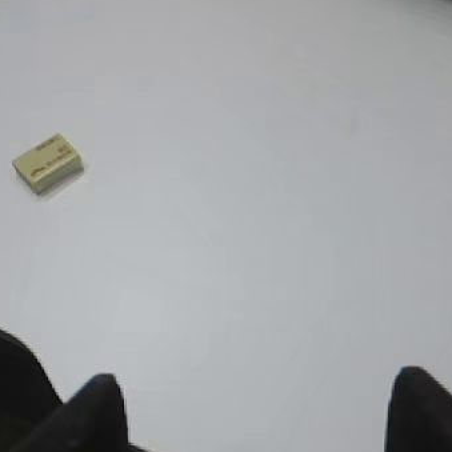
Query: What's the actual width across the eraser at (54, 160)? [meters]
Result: 0.032 m
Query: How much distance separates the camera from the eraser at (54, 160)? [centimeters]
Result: 36.8 cm
